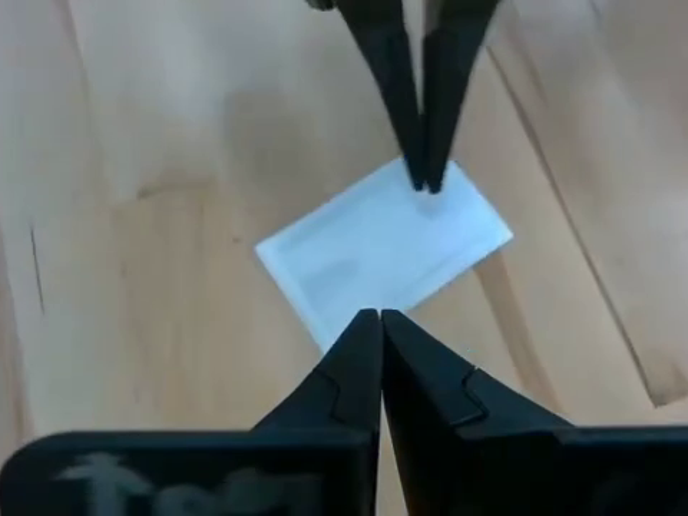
Prompt: how long is the plain white rectangular paper packet at (377, 250)
Report lengths in cm. Roughly is fine.
Response: approx. 9 centimeters

Prompt: How wide does the plain white rectangular paper packet at (377, 250) measure? Report lengths in cm. Roughly is fine.
Response: approx. 5 centimeters

Prompt: Depth of the plain white rectangular paper packet at (377, 250) from the viewer? Report lengths in cm. Roughly is fine.
Response: approx. 19 centimeters

